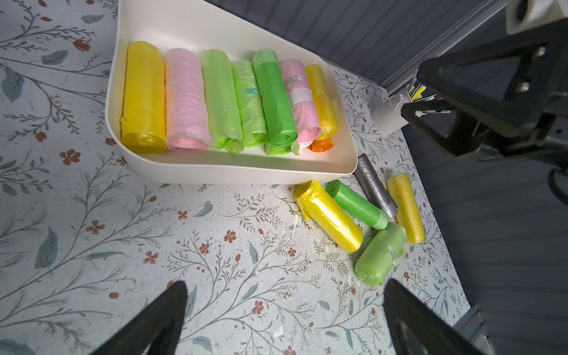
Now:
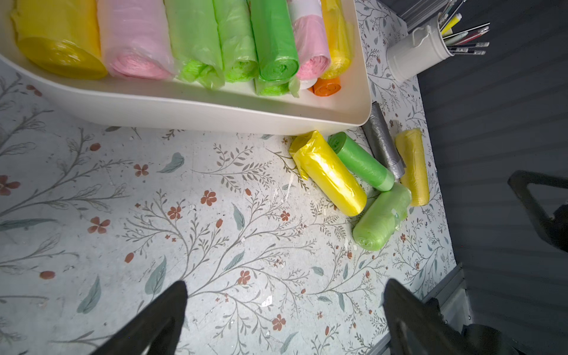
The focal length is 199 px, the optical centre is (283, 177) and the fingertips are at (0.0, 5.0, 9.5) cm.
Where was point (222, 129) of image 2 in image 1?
[241, 182]
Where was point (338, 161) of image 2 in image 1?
[334, 203]
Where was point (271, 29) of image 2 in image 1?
[277, 113]
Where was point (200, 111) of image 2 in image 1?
[226, 170]
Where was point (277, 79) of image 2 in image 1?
[282, 144]
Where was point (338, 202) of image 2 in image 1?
[338, 239]
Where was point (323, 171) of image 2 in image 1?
[322, 212]
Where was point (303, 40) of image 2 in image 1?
[300, 116]
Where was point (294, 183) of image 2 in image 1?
[299, 224]
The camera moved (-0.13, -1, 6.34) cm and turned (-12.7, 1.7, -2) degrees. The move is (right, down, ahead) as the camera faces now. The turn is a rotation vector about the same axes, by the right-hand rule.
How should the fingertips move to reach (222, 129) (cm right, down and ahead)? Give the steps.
Same point in image 1: (241, 182)
Lens distortion: small, but non-square pixels can throw off triangulation
Depth ≈ 21.9 cm
Right of the camera ≈ -6.7 cm
Down from the camera ≈ -4.9 cm
Offset = (right, down, depth) − fingertips = (-6.7, -4.9, 21.9) − (0.0, 5.0, 9.5) = (-6.7, -9.9, 12.4) cm
If I closed now, would that point be between the fingertips? no
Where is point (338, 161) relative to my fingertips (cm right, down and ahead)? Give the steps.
Same point in image 1: (334, 203)
Lens distortion: small
With the camera's turn undone = (334, 203) rotated by (12.7, -1.7, 2) degrees = (327, 160)
Parallax in x = 327 − 338 = -11 px
Pixels from centre = 327 − 283 = 44 px
Depth = (focal length × move right − pixels from centre × move ahead) ÷ parallax = (199 × (-0.13) − 44 × 6.34) ÷ (-11) = (-25.87 − 278.96) ÷ (-11) = -304.83 ÷ (-11) = 27.7 cm
Right of the camera = (x − centre x) × depth ÷ focal length = (338 − 283) × 27.7 ÷ 199 = 7.7 cm
Down from the camera = (y − centre y) × depth ÷ focal length = (161 − 177) × 27.7 ÷ 199 = -2.2 cm
Offset = (right, down, depth) − fingertips = (7.7, -2.2, 27.7) − (0.0, 5.0, 9.5) = (7.7, -7.2, 18.2) cm
If I closed now, would that point be between the fingertips? no
